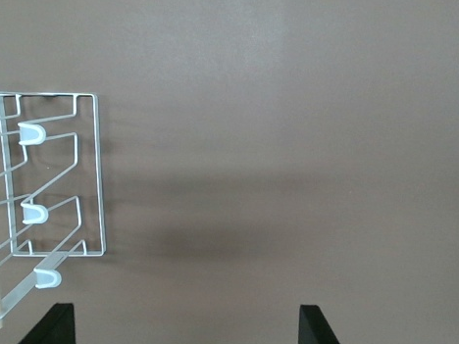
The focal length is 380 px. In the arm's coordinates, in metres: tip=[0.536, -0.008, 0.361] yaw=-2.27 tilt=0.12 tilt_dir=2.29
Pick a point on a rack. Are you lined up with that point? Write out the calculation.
Rack: pixel (44, 186)
Going straight down, the gripper lands at: (210, 157)
Offset right in the picture ≈ -0.216 m
Offset up in the picture ≈ -0.029 m
Picture right, in the arm's axes = (cos(yaw), sin(yaw)) = (cos(-2.27), sin(-2.27)) = (-0.644, -0.765)
Picture up, in the arm's axes = (-sin(yaw), cos(yaw)) = (0.765, -0.644)
Move = offset right × picture right + offset up × picture up = -0.216 × (-0.644, -0.765) + (-0.029) × (0.765, -0.644) = (0.117, 0.184) m
Target = tip + move = (0.536, -0.008) + (0.117, 0.184) = (0.653, 0.176) m
Length of the move = √(0.117² + 0.184²) = 0.218 m
Lined up (within 0.02 m)? 0.218 ≥ 0.02, so no
